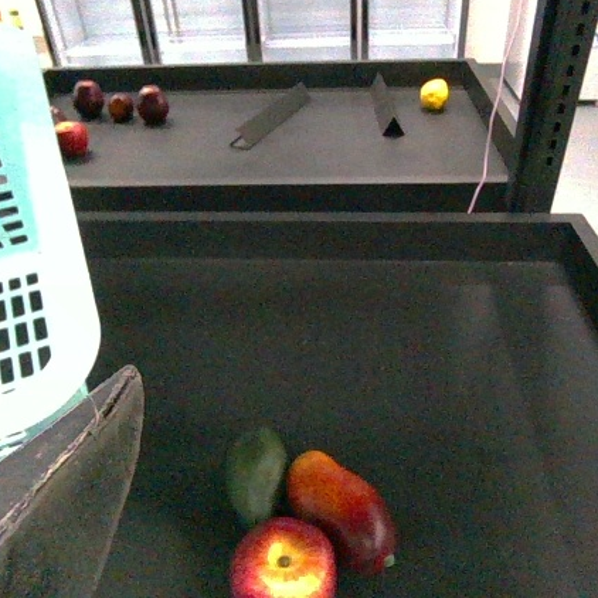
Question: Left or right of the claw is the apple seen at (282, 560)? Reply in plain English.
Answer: left

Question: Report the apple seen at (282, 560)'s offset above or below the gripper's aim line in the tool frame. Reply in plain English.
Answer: Shift 32.4cm down.

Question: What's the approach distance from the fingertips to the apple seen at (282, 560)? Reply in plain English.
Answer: It's 17.1cm.

